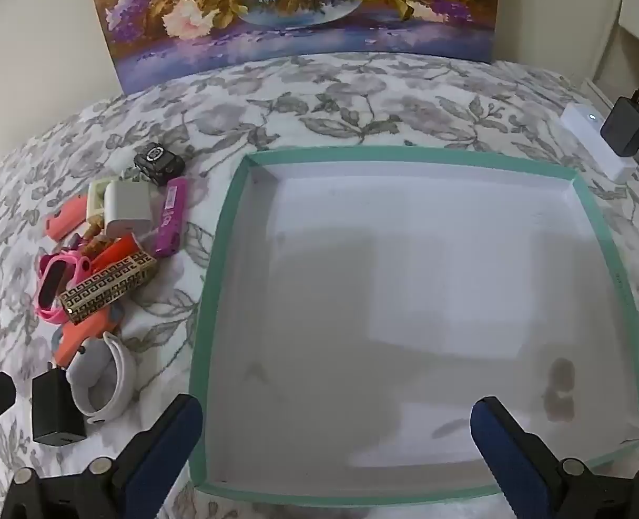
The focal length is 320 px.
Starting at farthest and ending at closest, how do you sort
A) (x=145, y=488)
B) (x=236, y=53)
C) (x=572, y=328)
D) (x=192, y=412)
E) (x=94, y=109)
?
(x=94, y=109) → (x=236, y=53) → (x=572, y=328) → (x=192, y=412) → (x=145, y=488)

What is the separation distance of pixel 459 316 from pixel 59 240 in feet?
1.265

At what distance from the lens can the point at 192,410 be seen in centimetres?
9.0

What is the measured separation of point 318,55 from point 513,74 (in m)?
0.290

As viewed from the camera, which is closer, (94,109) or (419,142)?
(419,142)

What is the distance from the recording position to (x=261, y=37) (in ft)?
1.264

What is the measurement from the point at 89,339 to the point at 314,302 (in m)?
0.157

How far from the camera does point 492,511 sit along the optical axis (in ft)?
0.402

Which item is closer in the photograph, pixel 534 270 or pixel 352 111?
pixel 534 270

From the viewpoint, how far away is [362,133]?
28.9 cm

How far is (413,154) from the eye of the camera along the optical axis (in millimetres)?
234

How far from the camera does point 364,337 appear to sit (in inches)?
7.31

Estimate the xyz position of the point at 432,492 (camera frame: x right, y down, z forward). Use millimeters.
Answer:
(60, 122, 131)

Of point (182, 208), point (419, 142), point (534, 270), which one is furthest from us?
point (419, 142)

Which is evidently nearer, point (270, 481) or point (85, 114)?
point (270, 481)

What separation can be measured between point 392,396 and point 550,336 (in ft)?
0.385

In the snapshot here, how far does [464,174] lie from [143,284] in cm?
27.0

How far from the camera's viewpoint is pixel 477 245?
0.212 meters

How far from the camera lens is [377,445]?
152 mm

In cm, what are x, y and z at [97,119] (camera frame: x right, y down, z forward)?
(-36.5, -24.5, 40.7)

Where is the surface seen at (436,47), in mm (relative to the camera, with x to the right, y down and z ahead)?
(164, -320, 380)

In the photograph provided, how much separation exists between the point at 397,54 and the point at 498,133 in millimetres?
208

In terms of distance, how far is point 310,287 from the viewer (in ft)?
0.676
